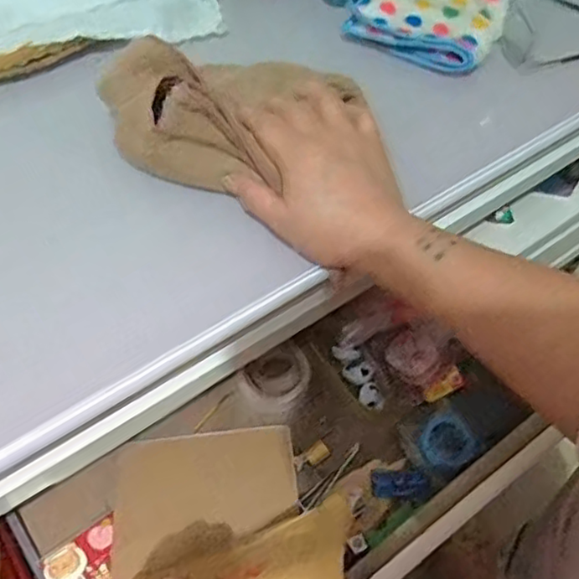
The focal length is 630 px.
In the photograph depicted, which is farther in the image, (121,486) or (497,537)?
(497,537)

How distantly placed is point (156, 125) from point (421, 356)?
0.317 m

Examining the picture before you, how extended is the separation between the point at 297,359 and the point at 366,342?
0.068 meters

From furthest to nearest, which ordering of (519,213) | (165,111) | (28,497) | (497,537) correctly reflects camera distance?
(519,213) > (497,537) > (28,497) > (165,111)

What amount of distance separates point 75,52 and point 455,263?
0.359 m

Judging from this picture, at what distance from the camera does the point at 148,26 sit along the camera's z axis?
53.5 cm

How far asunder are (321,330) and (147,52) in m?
0.282

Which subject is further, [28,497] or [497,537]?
[497,537]

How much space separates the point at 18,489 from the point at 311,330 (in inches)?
10.85

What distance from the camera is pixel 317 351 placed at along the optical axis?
585 mm

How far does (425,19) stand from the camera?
1.833ft

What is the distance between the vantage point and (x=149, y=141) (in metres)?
0.420

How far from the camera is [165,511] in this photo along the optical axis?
20.18 inches

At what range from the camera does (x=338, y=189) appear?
39.9 cm

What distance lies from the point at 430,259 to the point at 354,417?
0.808 feet

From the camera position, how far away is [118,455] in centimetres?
53.6

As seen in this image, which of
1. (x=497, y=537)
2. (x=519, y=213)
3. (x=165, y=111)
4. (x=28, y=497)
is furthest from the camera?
(x=519, y=213)

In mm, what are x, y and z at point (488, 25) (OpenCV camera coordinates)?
(175, -232, 551)

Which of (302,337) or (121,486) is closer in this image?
(121,486)

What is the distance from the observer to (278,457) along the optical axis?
1.746ft

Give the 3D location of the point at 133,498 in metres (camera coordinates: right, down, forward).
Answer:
(-0.125, 0.168, 0.517)

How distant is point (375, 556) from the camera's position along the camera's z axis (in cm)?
44.7

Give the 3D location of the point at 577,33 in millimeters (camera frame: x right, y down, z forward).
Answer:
(290, -258, 626)
